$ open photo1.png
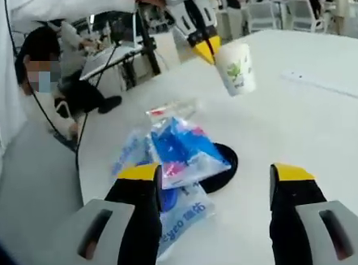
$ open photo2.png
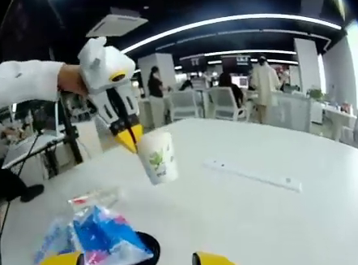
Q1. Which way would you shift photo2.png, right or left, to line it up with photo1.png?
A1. right

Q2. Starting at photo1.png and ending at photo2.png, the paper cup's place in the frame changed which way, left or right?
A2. left

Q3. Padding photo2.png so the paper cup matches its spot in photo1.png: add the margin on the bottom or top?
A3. bottom

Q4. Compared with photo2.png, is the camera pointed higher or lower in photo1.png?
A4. lower

